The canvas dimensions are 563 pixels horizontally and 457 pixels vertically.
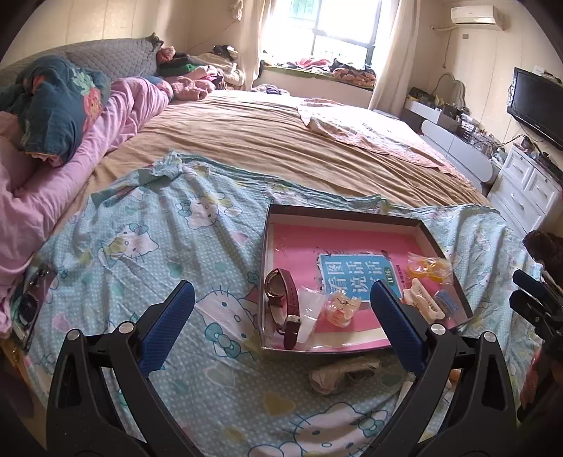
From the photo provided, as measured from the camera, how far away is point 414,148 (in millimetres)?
832

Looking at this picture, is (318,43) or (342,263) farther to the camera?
(318,43)

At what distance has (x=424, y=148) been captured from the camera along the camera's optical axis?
3.112 feet

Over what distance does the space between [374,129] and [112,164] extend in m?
1.123

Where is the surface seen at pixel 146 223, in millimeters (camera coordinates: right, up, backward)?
(-231, 2, -322)

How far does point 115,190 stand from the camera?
35.7 centimetres

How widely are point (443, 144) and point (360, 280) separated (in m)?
2.088

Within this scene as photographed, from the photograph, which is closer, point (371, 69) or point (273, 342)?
point (273, 342)

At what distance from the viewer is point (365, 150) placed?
70.0cm

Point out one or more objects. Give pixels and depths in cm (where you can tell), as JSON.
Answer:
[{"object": "bag", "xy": [428, 267], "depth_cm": 27.8}, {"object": "crumpled wrapper", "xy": [338, 373], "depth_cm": 17.1}, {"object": "tan blanket", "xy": [282, 147], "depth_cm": 62.3}, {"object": "TV", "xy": [538, 105]}, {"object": "blue pillow", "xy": [56, 105]}, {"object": "shallow dark box", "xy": [347, 215], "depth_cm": 35.6}]

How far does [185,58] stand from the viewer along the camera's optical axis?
53.10 inches

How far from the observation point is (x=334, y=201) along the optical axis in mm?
438

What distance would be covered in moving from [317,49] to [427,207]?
3.256 meters

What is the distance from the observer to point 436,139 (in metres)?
1.640

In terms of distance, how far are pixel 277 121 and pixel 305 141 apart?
24.7cm

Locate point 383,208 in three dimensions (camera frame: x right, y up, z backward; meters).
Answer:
(0.217, 0.034, -0.426)

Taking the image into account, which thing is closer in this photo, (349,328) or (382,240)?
(349,328)

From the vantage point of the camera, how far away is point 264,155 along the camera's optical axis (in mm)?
572
